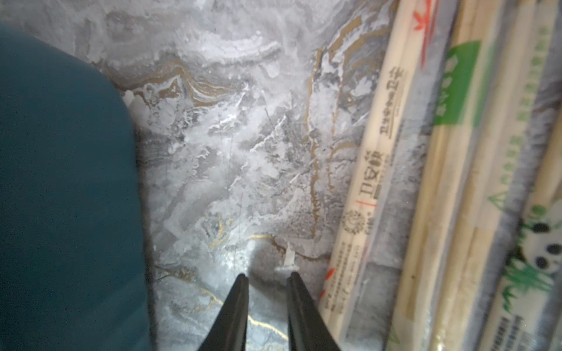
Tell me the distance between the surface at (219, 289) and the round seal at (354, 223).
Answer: 7.9 centimeters
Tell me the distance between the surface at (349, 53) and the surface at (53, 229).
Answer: 13.0 centimeters
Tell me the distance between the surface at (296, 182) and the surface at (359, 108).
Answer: 4.2 centimeters
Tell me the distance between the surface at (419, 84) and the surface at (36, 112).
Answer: 14.4 centimeters
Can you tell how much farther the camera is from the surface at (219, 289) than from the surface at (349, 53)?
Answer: 2.2 centimeters
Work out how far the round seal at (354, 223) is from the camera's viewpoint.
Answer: 8.4 centimeters
